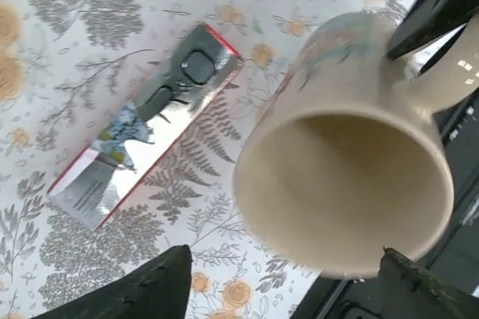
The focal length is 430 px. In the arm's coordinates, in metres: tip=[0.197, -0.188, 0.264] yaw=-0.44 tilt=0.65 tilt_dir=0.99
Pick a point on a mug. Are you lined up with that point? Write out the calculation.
Mug: at (343, 190)
Where the gripper would land if lowered straight down: (270, 209)
Error right in the picture ~ 0.040 m
Error up in the picture ~ 0.004 m
Picture right, in the arm's axes = (cos(yaw), sin(yaw)) = (cos(-0.44), sin(-0.44)) = (0.905, -0.426)
Picture up, in the arm's axes = (-sin(yaw), cos(yaw)) = (0.426, 0.905)
Move = error right * picture right + error up * picture up = 0.040 * (0.905, -0.426) + 0.004 * (0.426, 0.905) = (0.038, -0.013) m
Target = tip + move = (0.197, -0.188) + (0.038, -0.013) = (0.235, -0.201) m
Distance to move = sqrt(0.038**2 + (-0.013)**2) = 0.040 m
Lined up (within 0.02 m)? 0.040 >= 0.02, so no
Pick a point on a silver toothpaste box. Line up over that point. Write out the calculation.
Silver toothpaste box: at (115, 160)
Where the gripper would land if lowered straight down: (270, 209)
Error right in the picture ~ -0.113 m
Error up in the picture ~ 0.003 m
Picture right, in the arm's axes = (cos(yaw), sin(yaw)) = (cos(-0.44), sin(-0.44)) = (0.905, -0.426)
Picture up, in the arm's axes = (-sin(yaw), cos(yaw)) = (0.426, 0.905)
Move = error right * picture right + error up * picture up = -0.113 * (0.905, -0.426) + 0.003 * (0.426, 0.905) = (-0.101, 0.051) m
Target = tip + move = (0.197, -0.188) + (-0.101, 0.051) = (0.096, -0.137) m
Distance to move = sqrt((-0.101)**2 + 0.051**2) = 0.113 m
Lined up already (within 0.02 m)? 0.113 >= 0.02, so no
